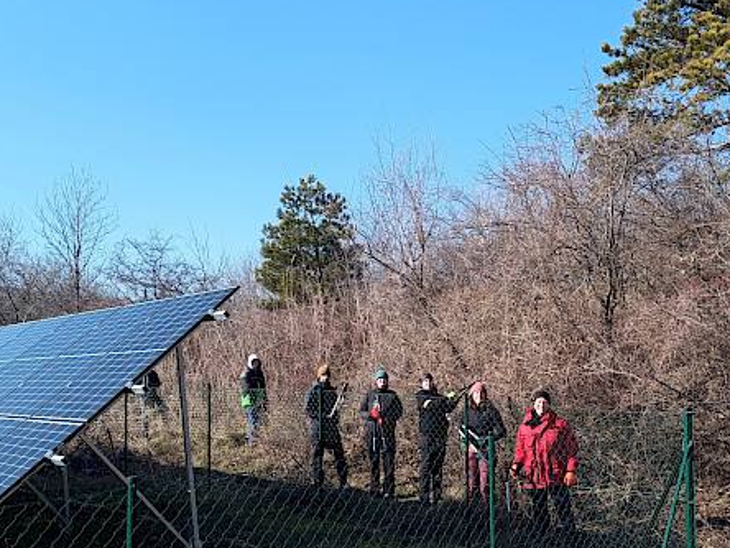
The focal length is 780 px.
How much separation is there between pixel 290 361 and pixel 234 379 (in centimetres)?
128

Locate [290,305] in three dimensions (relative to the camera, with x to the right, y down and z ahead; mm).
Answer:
(-1853, 780, 19563)

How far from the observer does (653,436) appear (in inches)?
312

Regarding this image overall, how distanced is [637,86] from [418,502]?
11132 millimetres

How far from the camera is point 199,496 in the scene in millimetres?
8904

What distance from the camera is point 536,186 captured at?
1121cm

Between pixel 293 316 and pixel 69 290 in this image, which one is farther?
pixel 69 290

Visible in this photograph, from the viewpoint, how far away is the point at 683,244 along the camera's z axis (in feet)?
35.1

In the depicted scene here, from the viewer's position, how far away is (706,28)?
15.3m

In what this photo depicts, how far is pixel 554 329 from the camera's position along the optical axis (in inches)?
405

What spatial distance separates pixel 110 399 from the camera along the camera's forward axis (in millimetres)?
4243

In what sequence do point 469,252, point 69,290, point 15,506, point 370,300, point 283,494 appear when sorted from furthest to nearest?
point 69,290, point 370,300, point 469,252, point 283,494, point 15,506

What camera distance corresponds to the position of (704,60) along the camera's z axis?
1443 centimetres

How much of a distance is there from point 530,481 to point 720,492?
2.92 meters

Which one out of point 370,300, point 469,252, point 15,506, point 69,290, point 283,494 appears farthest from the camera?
point 69,290

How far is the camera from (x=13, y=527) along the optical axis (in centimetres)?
715

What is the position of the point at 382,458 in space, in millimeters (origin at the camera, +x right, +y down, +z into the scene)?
(244, 2533, 10729)

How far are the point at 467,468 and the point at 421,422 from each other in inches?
49.9

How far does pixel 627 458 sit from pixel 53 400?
5.70 m

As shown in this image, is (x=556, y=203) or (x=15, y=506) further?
(x=556, y=203)

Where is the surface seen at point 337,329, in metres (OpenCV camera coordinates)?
(-0.58, 1.22, 17.06)

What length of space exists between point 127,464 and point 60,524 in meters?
3.72
